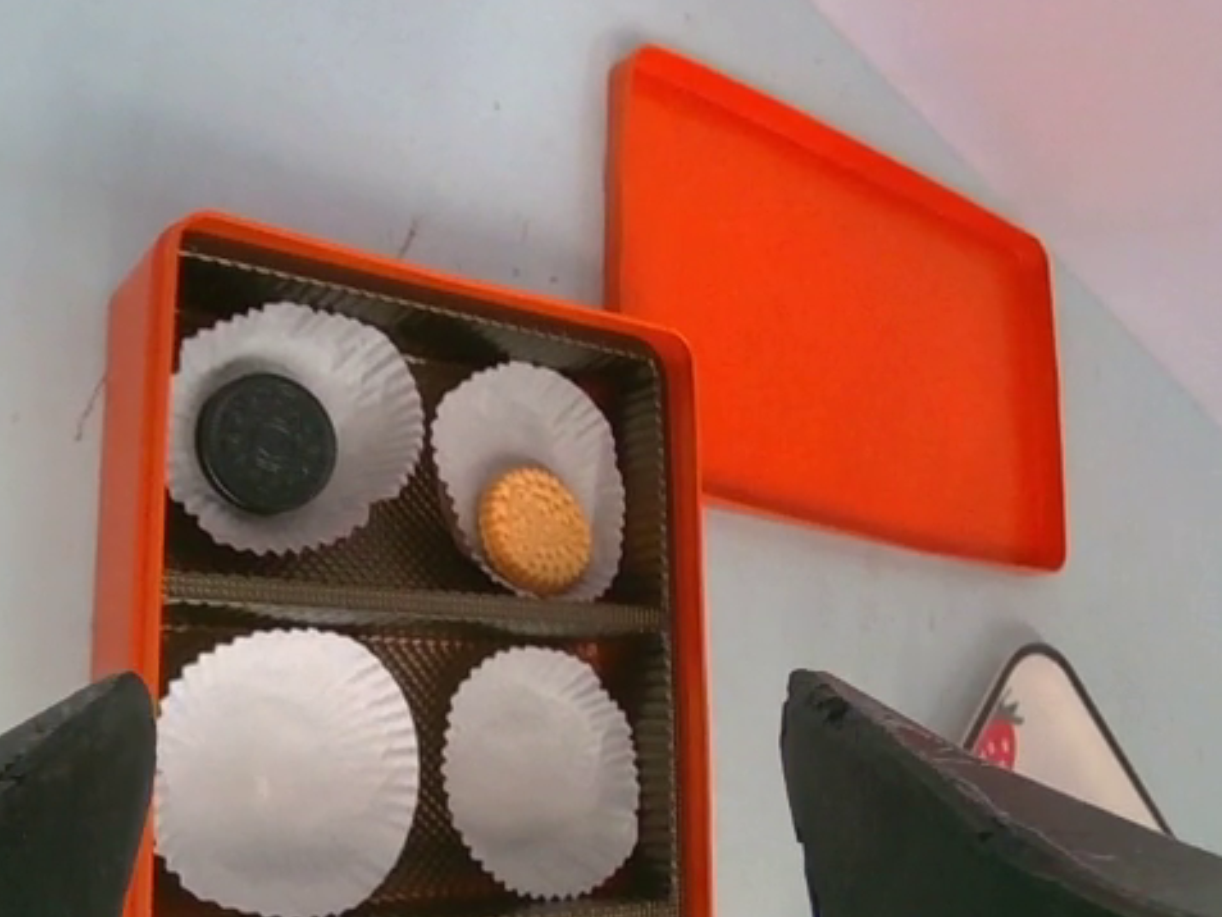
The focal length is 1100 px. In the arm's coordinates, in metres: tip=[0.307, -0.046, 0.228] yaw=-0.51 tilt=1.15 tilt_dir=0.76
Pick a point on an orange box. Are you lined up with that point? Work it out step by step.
Orange box: pixel (188, 592)
Going straight down, the gripper lands at: (78, 738)
Error right in the image: about 0.017 m
Error up in the image: about 0.039 m
Image right, in the arm's axes = (cos(yaw), sin(yaw)) = (cos(-0.51), sin(-0.51)) = (0.873, -0.488)
Image up, in the arm's axes = (-sin(yaw), cos(yaw)) = (0.488, 0.873)
Move = error right * image right + error up * image up = 0.017 * (0.873, -0.488) + 0.039 * (0.488, 0.873) = (0.034, 0.026) m
New position = tip + move = (0.307, -0.046) + (0.034, 0.026) = (0.341, -0.020) m
Length of the move = sqrt(0.034^2 + 0.026^2) = 0.043 m
Lined up (within 0.02 m)? 0.043 >= 0.02, so no
